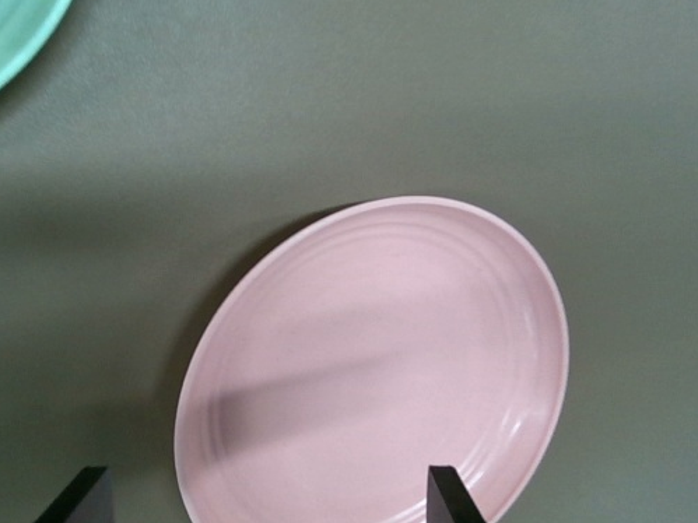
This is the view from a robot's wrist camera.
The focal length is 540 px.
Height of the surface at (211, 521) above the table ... 21 millimetres
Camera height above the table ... 218 millimetres
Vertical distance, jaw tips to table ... 80 millimetres
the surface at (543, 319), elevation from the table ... 20 millimetres
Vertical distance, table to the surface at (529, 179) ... 0 millimetres
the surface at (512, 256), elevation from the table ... 20 millimetres
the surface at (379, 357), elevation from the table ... 0 millimetres
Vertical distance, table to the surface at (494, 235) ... 21 millimetres
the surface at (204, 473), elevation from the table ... 17 millimetres
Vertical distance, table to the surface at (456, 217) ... 19 millimetres
